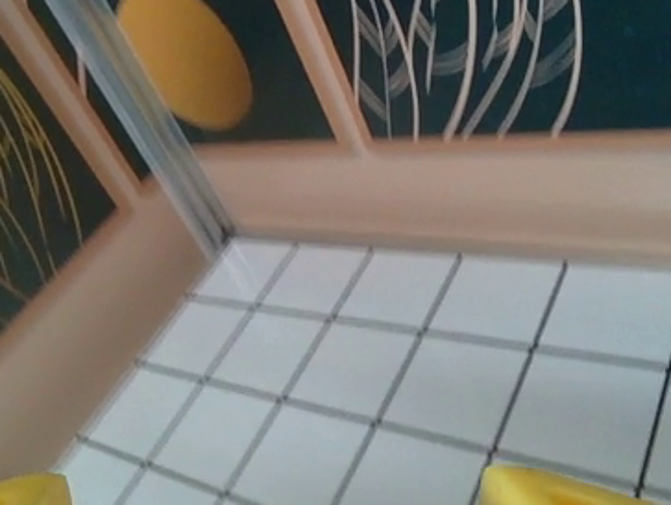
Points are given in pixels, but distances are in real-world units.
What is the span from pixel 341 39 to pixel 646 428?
15.52 inches

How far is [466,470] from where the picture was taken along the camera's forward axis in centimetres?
55.1

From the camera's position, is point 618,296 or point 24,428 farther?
point 24,428

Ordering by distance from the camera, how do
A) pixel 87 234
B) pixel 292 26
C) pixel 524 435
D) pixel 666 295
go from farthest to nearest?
pixel 87 234, pixel 292 26, pixel 666 295, pixel 524 435

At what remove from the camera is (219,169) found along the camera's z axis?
2.881 ft

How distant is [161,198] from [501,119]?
43.7 cm

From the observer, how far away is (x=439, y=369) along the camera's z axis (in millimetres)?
632

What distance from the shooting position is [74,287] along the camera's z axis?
0.790 m

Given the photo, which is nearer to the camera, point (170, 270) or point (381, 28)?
point (381, 28)

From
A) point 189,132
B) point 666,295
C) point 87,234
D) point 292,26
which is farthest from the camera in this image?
point 189,132

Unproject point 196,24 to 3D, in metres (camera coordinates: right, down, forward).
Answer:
(-0.140, -0.229, 0.720)

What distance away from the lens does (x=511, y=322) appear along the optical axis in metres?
0.640

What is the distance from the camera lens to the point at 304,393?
664 mm

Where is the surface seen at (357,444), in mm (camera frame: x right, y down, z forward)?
(17, 156, 602)

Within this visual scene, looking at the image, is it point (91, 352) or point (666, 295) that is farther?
point (91, 352)

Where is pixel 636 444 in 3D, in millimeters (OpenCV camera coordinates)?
(204, 131, 521)

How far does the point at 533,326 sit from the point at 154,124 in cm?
48.3

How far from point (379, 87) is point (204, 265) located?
0.383 meters

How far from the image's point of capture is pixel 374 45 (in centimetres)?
64.1

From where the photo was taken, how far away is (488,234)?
72.6 centimetres

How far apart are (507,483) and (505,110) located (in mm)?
573

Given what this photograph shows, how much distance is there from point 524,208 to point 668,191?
12.5 cm

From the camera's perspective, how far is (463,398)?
23.63 inches
